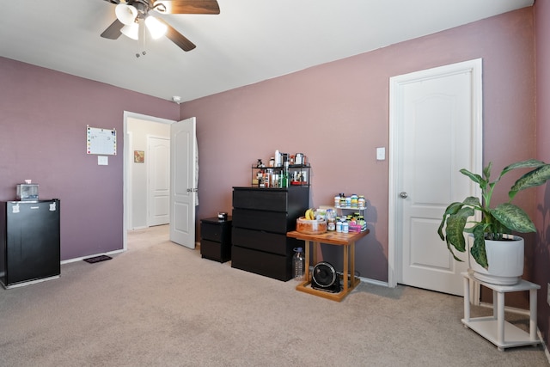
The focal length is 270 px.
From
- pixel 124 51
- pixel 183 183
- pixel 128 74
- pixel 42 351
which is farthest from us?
pixel 183 183

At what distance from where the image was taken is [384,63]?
9.04ft

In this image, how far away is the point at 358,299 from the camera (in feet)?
7.99

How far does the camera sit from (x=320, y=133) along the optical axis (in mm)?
3141

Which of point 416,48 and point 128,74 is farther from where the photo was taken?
point 128,74

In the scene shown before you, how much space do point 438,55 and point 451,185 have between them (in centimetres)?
120

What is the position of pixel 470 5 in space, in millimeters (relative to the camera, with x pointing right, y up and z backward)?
(1518, 1381, -2107)

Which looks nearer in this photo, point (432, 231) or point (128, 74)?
point (432, 231)

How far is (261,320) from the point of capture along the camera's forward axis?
2.07 metres

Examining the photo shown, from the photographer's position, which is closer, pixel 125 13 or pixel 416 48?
pixel 125 13

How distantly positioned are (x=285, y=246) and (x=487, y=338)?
172cm

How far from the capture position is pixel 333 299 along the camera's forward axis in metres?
2.41

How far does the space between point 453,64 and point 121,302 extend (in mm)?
3580

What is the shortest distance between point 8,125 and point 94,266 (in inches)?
73.0

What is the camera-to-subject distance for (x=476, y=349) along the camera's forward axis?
67.2 inches

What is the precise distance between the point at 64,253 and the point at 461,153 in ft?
15.1

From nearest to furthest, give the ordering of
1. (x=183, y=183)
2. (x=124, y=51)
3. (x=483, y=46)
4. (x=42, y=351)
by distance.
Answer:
(x=42, y=351) → (x=483, y=46) → (x=124, y=51) → (x=183, y=183)

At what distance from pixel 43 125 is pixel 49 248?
4.94 feet

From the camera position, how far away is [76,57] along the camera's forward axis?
3004 millimetres

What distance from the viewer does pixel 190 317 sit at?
2.10 meters

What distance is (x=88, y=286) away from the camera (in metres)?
2.70

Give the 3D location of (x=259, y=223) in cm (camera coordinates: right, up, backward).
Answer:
(-17, -45, -307)

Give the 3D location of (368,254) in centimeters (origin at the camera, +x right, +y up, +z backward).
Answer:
(98, -75, -285)
